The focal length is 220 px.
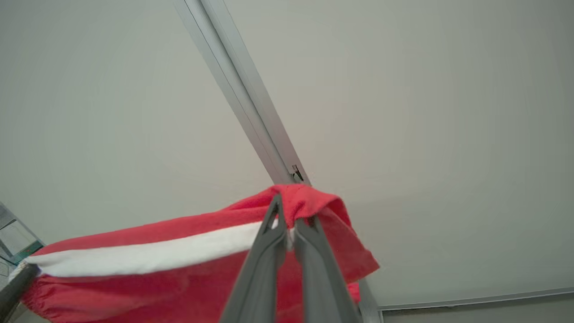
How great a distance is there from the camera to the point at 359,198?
410 millimetres

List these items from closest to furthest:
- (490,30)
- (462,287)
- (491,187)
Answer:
(490,30) → (491,187) → (462,287)

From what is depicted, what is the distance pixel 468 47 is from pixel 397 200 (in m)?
0.237

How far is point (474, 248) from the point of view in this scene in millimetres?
370

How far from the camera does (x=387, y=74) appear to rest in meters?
0.311

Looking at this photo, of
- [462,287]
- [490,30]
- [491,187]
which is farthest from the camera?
[462,287]

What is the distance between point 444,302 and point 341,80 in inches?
18.81

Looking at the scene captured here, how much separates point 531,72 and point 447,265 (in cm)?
32.8

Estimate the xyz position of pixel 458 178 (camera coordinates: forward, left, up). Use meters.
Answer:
(0.335, -0.263, 0.001)

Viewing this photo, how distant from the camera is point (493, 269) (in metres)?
0.373

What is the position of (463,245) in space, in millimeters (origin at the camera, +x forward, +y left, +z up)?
(376, -305, -115)

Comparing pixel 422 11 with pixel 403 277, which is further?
pixel 403 277

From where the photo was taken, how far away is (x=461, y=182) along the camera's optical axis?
33.6 centimetres

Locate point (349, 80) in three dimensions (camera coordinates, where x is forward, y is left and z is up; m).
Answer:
(0.333, -0.094, 0.150)

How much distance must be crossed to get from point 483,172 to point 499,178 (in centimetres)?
2.4

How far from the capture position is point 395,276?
1.487ft

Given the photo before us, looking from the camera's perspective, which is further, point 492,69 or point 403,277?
point 403,277

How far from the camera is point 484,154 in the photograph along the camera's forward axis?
1.016 ft

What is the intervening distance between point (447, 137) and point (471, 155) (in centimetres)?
4.4

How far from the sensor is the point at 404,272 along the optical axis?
1.453 feet

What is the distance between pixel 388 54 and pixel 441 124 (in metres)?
0.125

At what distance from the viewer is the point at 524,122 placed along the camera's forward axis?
277mm

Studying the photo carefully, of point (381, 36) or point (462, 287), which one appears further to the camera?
point (462, 287)
